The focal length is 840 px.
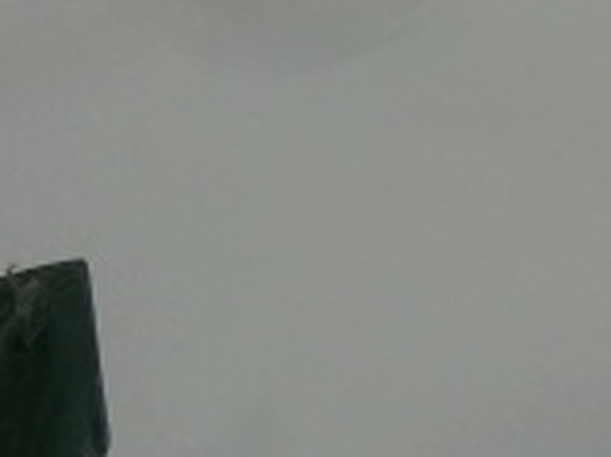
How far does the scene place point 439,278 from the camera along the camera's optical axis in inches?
8.67

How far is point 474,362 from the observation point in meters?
0.20

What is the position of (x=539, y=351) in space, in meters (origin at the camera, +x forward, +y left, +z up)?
(0.199, -0.058, -0.030)

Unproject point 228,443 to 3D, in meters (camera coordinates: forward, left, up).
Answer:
(0.183, 0.016, -0.047)

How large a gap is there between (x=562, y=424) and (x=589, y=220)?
0.08m

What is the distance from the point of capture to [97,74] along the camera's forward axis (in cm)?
30.7

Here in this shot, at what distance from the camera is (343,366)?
0.650ft

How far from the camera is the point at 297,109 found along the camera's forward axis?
28.8 cm

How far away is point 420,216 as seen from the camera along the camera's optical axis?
241 millimetres

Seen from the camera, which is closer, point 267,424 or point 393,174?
point 267,424

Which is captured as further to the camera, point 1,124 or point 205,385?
point 1,124

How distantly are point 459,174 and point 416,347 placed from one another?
0.07 metres

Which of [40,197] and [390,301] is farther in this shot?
[40,197]

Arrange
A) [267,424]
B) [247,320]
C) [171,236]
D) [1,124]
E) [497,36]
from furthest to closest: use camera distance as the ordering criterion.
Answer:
1. [497,36]
2. [1,124]
3. [171,236]
4. [247,320]
5. [267,424]

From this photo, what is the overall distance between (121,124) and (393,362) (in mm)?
133

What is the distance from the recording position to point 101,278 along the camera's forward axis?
0.23 metres

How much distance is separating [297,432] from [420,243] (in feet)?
0.23

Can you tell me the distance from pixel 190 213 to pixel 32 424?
16.8 centimetres

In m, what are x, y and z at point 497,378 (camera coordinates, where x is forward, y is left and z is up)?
(0.193, -0.046, -0.036)

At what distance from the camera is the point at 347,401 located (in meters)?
0.19

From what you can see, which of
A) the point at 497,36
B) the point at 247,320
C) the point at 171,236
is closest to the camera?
the point at 247,320

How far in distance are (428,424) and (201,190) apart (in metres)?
0.11

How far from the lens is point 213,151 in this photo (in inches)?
10.62
